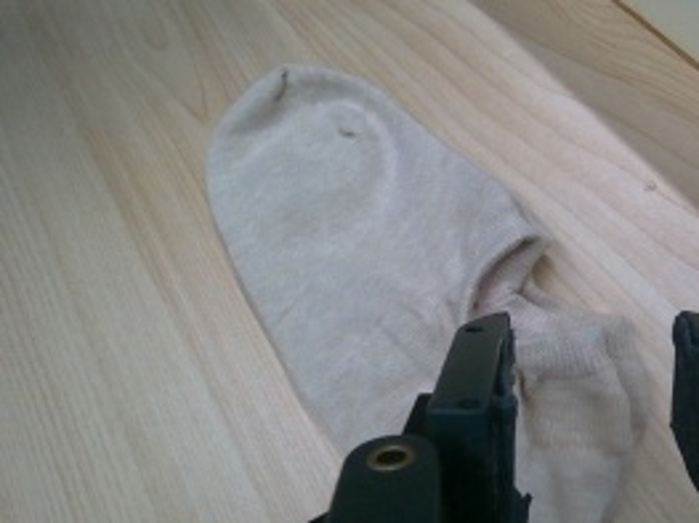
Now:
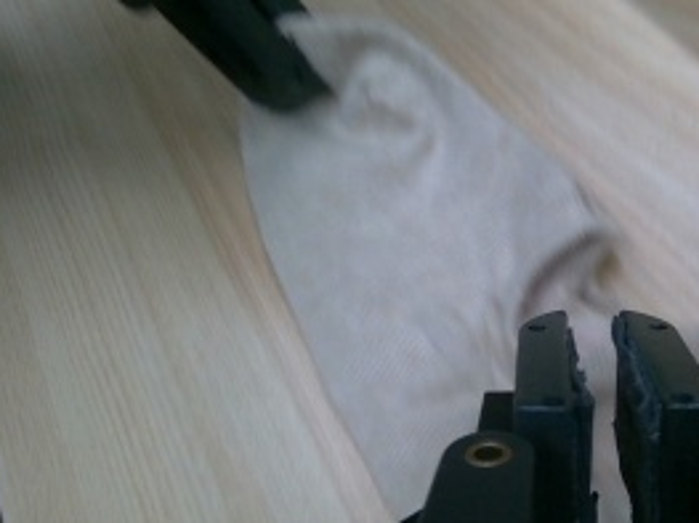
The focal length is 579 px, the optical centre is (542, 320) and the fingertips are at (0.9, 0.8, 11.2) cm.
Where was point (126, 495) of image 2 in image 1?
[48, 472]
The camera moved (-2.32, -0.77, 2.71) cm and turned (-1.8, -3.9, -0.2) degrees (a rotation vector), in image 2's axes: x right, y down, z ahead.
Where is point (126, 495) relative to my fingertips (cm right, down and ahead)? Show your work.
Same point in image 1: (48, 472)
Lens distortion: small
Corrected for the turn = (48, 472) rotated by (1.8, 3.9, 0.2) degrees = (115, 444)
Shift in y = 444 − 495 = -51 px
Pixels from centre = 444 − 320 = 124 px
Depth = (focal length × move down − pixels from centre × move ahead) / shift = (579 × (-0.77) − 124 × 2.71) / (-51) = (-445.83 − 336.04) / (-51) = -781.87 / (-51) = 15.3 cm
Right of the camera = (x − centre x) × depth / focal length = (126 − 542) × 15.3 / 579 = -11.0 cm
Down from the camera = (y − centre y) × depth / focal length = (495 − 320) × 15.3 / 579 = 4.6 cm
Offset = (right, down, depth) − fingertips = (-11.0, 4.6, 15.3) − (0.9, 0.8, 11.2) = (-11.9, 3.8, 4.1) cm
Would the fingertips close on that exact spot? no
